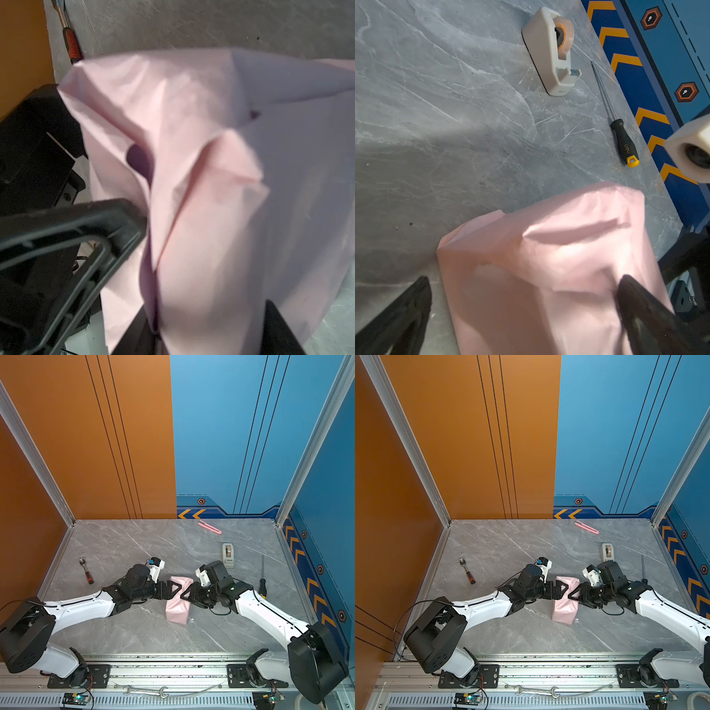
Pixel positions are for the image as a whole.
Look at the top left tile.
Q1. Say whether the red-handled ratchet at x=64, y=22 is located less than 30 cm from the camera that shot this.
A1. No.

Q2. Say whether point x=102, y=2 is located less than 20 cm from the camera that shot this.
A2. No.

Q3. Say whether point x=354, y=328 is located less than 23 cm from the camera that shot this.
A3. Yes.

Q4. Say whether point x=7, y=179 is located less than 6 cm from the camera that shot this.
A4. No.

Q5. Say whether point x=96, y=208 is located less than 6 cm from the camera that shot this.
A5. No.

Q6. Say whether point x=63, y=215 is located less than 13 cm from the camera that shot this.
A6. Yes.

